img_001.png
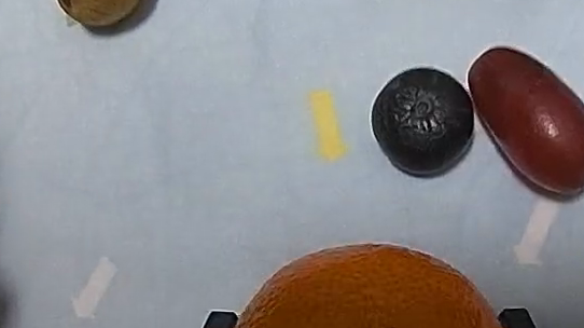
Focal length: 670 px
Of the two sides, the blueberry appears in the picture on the right.
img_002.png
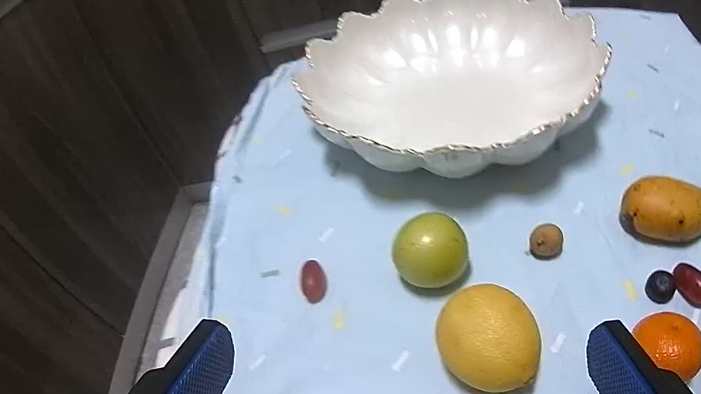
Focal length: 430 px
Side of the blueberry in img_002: right.
